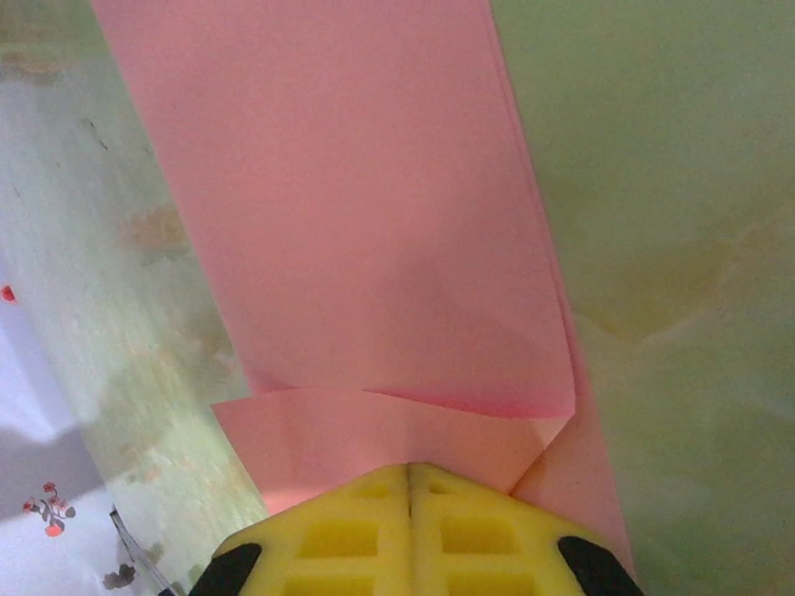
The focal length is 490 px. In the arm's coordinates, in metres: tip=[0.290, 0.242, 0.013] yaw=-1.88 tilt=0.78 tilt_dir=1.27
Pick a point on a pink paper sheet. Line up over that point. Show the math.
Pink paper sheet: at (338, 142)
Going straight down, the gripper lands at: (419, 480)
Offset right in the picture ≈ -0.015 m
Offset up in the picture ≈ 0.062 m
Picture right, in the arm's axes = (cos(yaw), sin(yaw)) = (cos(-1.88), sin(-1.88)) = (-0.304, -0.953)
Picture up, in the arm's axes = (-sin(yaw), cos(yaw)) = (0.953, -0.304)
Move = offset right × picture right + offset up × picture up = -0.015 × (-0.304, -0.953) + 0.062 × (0.953, -0.304) = (0.064, -0.005) m
Goal = tip + move = (0.290, 0.242) + (0.064, -0.005) = (0.354, 0.237) m
Length of the move = √(0.064² + (-0.005)²) = 0.064 m
Lined up already (within 0.02 m)? 0.064 ≥ 0.02, so no
